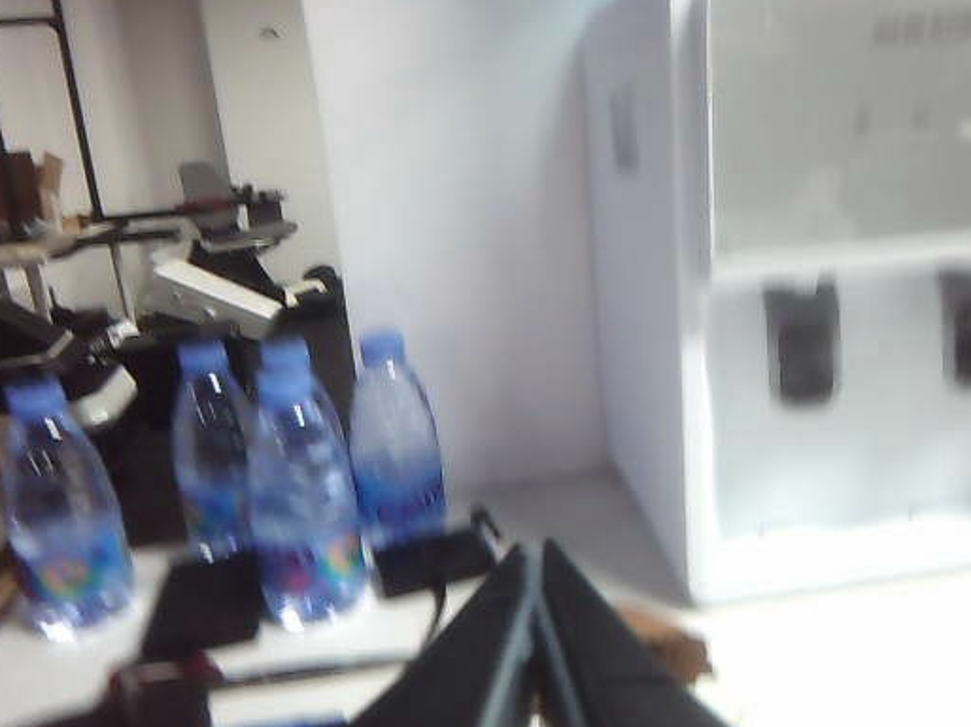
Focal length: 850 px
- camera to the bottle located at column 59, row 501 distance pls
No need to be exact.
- 58 cm
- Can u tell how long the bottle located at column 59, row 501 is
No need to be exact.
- 17 cm
